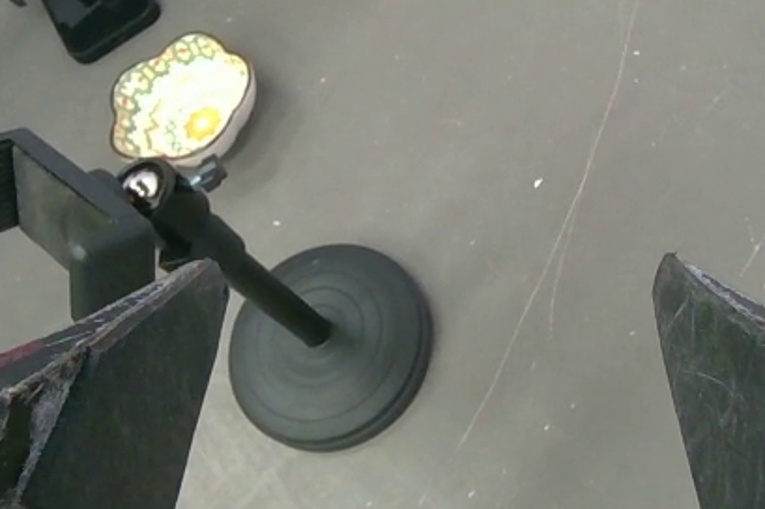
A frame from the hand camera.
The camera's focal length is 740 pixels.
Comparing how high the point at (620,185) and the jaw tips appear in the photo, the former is higher.
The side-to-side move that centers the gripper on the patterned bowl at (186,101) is 0.18m to the left.
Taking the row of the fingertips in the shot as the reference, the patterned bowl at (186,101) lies above it.
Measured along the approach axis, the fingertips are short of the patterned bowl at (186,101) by 0.28m.
